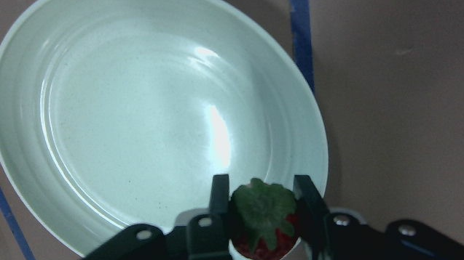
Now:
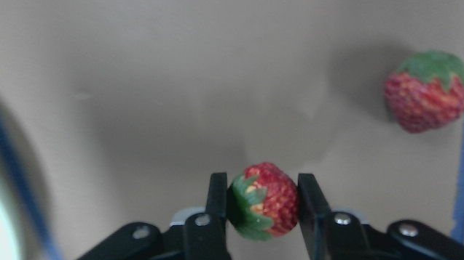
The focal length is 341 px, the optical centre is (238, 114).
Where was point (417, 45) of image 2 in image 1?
out of view
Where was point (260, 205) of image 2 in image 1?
out of view
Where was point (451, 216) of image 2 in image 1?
out of view
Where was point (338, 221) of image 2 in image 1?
on the gripper
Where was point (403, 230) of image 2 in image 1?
on the gripper
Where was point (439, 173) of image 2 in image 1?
out of view
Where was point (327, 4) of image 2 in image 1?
out of view
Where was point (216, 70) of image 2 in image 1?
out of view
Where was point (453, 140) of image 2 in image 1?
out of view
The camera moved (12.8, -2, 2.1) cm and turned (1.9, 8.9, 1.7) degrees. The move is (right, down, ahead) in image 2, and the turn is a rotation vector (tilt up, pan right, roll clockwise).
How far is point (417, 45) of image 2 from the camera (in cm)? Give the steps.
Match in image 1: out of view, so can't triangulate
Estimated depth ~ 15.2 cm
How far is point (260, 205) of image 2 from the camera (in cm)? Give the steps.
Match in image 1: out of view, so can't triangulate
Estimated depth ~ 13.2 cm
